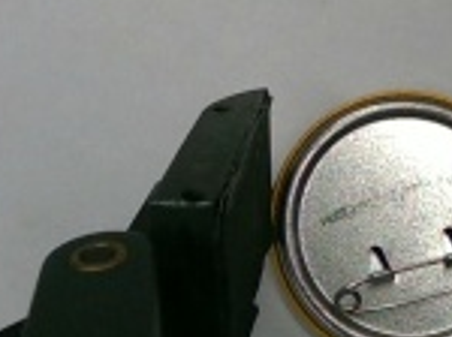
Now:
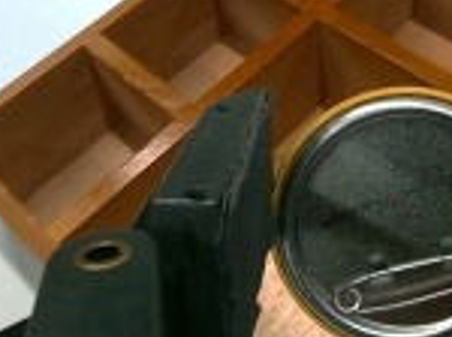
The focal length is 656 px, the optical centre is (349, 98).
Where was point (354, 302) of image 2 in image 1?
moved
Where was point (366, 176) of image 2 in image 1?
moved
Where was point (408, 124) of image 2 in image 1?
moved
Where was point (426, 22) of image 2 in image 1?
out of view
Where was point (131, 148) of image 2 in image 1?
out of view
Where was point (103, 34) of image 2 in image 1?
out of view
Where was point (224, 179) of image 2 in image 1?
on the gripper
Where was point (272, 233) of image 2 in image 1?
on the gripper
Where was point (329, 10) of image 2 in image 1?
out of view
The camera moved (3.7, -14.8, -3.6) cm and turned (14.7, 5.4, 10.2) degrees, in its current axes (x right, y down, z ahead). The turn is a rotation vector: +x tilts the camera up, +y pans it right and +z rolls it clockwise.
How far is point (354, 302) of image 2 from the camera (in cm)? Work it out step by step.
Same point in image 1: it moved, so can't triangulate
Depth ~ 9.3 cm
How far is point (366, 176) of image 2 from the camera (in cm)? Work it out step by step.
Same point in image 1: it moved, so can't triangulate
Depth ~ 9.5 cm
